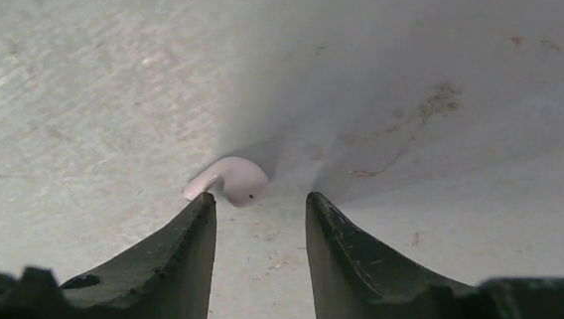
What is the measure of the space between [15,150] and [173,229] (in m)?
0.085

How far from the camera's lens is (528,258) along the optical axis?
159 millimetres

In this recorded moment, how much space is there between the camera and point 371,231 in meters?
0.158

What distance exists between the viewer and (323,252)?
106 mm

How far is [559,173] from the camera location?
0.137 meters

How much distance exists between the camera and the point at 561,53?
0.376 feet

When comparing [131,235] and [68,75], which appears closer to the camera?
[68,75]

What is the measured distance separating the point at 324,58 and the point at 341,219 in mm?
45

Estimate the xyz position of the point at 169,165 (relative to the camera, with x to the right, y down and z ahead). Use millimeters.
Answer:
(-40, 2, 148)

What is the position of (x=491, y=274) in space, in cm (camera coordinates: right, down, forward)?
(7.9, 4.3, 16.5)

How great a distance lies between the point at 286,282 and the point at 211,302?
0.038m

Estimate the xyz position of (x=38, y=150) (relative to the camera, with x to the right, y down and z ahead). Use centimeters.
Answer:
(-8.8, -0.3, 14.9)

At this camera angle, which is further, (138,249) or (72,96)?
(72,96)

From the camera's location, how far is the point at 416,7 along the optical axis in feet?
0.364

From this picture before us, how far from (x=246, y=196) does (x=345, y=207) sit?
3.5 centimetres

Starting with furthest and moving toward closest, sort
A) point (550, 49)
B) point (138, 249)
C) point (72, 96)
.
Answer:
point (72, 96) → point (550, 49) → point (138, 249)

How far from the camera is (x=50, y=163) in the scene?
0.500 feet

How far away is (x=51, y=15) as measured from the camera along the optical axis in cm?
11.9

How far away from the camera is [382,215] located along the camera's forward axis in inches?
6.02

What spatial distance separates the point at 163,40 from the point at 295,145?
0.170ft

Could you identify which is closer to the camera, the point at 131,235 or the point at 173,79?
the point at 173,79

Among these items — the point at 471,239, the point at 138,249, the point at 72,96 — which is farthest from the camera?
the point at 471,239

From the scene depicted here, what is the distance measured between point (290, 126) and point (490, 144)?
2.40 inches
